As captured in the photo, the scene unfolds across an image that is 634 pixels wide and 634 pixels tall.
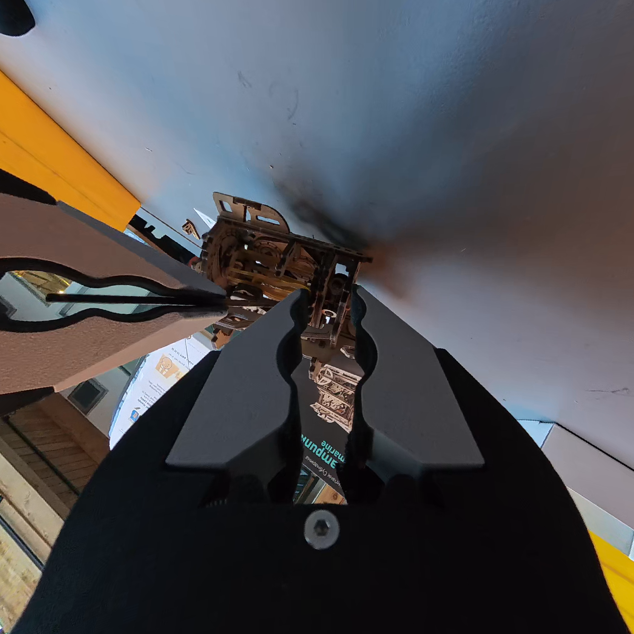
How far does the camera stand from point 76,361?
105 mm

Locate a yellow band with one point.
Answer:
[28,132]

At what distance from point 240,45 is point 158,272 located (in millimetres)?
80

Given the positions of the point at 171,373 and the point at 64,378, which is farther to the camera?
the point at 171,373

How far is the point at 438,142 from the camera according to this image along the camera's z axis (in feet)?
0.26

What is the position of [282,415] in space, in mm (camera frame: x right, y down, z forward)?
(-8, 24, 74)

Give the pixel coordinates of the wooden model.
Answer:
(279, 257)

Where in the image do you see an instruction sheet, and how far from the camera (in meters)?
(161,379), 0.576 meters

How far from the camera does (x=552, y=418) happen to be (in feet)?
0.65

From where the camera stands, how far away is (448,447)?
0.07 metres

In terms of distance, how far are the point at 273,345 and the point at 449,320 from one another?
0.375 feet

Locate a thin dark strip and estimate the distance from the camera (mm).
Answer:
(126, 300), 122 mm

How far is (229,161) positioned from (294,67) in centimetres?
9.7

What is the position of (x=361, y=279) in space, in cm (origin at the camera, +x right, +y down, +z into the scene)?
(3.0, -2.5, 20.3)

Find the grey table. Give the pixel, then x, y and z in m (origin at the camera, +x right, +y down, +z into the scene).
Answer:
[400,112], at (0.023, -0.055, 0.080)

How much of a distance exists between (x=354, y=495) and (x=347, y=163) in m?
0.11

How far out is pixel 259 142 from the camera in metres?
0.14

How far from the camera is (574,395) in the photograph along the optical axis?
0.493 ft

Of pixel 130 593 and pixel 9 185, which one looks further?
pixel 9 185

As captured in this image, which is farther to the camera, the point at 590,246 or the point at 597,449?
the point at 597,449

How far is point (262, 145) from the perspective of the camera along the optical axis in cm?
13.8

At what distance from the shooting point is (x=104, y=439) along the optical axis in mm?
4185
